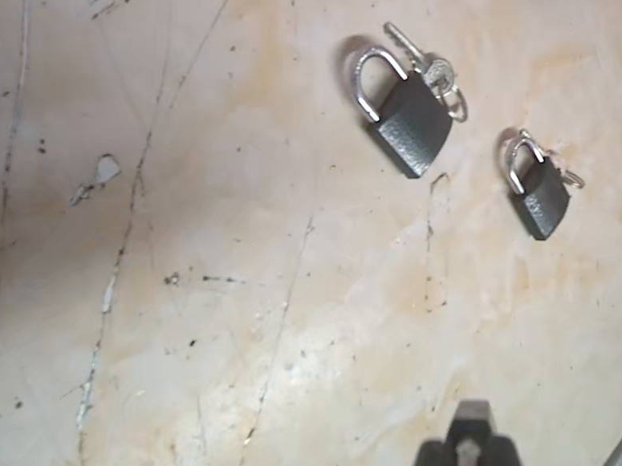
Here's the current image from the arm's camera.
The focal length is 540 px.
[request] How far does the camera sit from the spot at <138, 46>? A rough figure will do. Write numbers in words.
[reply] Seven inches
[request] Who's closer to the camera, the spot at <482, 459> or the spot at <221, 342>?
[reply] The spot at <482, 459>
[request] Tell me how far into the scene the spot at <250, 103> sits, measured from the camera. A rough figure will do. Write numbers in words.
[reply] Eight inches
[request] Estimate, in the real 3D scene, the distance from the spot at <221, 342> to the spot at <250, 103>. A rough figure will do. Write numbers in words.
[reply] Three inches
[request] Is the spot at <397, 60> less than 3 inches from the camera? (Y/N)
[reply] N
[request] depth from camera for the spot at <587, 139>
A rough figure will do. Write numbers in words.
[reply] Twelve inches
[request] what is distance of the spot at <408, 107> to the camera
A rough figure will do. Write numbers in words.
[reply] Eight inches
